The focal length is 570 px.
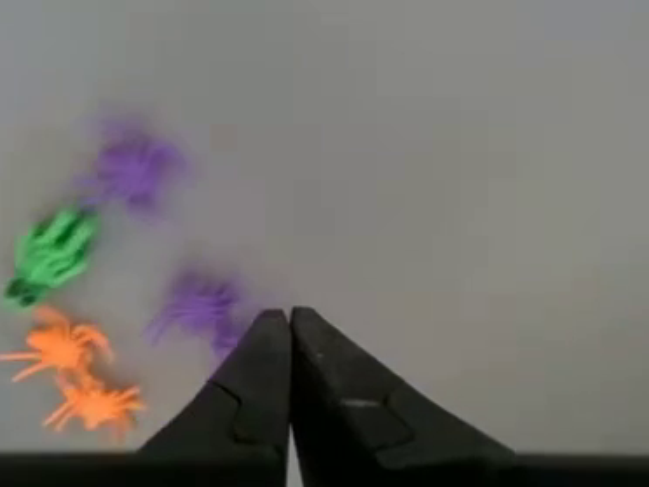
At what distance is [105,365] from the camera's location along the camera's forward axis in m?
0.172

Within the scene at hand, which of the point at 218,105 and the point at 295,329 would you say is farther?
the point at 218,105

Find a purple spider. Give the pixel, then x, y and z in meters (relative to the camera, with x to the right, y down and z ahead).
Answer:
[199, 302], at (-0.038, 0.018, 0.167)

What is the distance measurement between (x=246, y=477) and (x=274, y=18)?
12.8 cm

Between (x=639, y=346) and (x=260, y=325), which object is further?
(x=639, y=346)

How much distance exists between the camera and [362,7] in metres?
0.143

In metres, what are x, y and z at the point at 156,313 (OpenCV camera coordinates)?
(-0.051, 0.021, 0.167)

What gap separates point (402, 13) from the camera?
5.69 inches

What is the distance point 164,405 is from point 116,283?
0.046 m

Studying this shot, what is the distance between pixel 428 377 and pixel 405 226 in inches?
2.04

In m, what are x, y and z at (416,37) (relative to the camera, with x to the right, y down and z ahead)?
(0.022, -0.052, 0.147)

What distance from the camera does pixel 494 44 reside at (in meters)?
0.150

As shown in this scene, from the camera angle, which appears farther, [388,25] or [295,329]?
[388,25]

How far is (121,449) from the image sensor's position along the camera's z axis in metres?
0.183

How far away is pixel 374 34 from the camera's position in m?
0.146

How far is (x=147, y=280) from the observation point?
0.163 m

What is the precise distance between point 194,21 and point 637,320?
0.503ft

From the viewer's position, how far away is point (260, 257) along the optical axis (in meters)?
0.165
